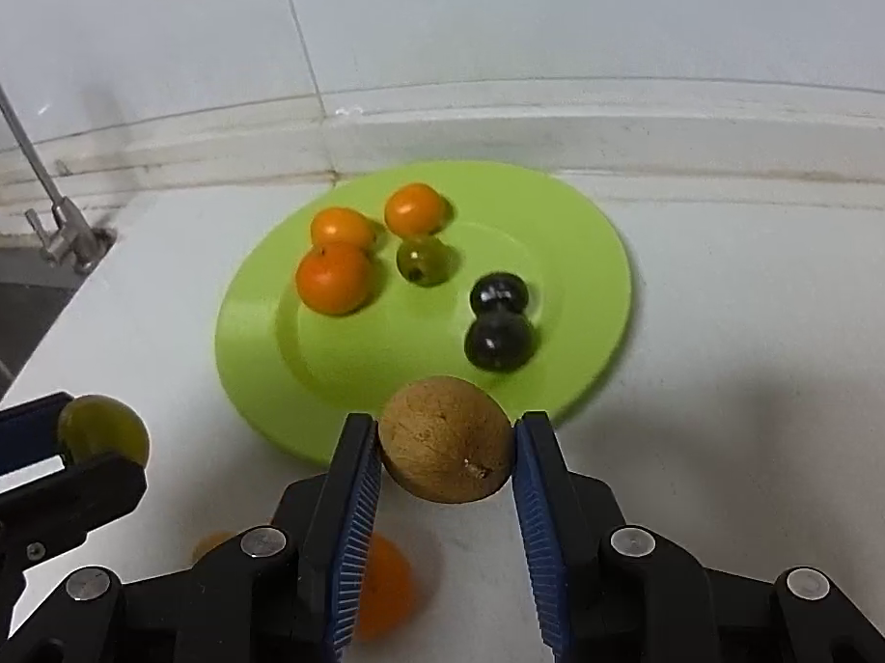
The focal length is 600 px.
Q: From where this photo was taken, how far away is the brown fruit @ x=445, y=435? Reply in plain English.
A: Depth: 0.107 m.
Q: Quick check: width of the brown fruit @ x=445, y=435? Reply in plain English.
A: Probably around 0.025 m.
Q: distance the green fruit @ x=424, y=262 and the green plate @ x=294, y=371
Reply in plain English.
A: Looks like 0.086 m.
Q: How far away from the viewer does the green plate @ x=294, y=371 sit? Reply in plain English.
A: Maybe 0.287 m.
